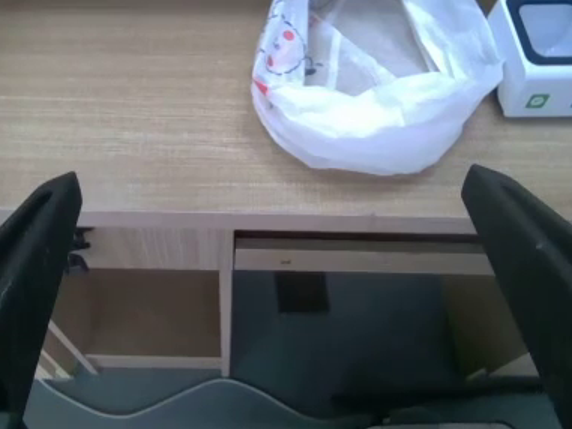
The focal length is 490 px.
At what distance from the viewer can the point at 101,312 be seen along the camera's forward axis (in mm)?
969

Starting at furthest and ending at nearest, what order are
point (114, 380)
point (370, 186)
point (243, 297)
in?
1. point (243, 297)
2. point (114, 380)
3. point (370, 186)

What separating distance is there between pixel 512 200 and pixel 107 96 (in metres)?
0.44

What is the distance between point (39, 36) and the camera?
20.36 inches

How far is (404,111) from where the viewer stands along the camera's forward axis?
40.8 centimetres

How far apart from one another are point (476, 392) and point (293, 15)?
0.92m

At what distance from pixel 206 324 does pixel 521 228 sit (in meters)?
0.93

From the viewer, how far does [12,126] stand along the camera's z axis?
0.45 meters

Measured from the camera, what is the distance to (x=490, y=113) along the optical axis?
0.53 meters

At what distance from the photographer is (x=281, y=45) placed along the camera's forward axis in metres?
0.48

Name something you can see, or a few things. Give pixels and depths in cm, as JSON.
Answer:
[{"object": "white shopping bag", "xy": [374, 63], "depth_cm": 53.8}, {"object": "white barcode scanner", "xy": [556, 56], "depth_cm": 49.4}]

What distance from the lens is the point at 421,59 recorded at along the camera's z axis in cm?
55.0

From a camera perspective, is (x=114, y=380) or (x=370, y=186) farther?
(x=114, y=380)

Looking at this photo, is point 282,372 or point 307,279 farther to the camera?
point 307,279

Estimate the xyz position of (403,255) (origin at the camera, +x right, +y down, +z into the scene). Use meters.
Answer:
(0.122, 0.044, 0.546)

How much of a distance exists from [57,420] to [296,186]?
0.83 m

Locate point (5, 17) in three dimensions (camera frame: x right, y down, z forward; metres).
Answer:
(-0.319, -0.226, 0.529)

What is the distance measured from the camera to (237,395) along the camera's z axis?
104.0 cm
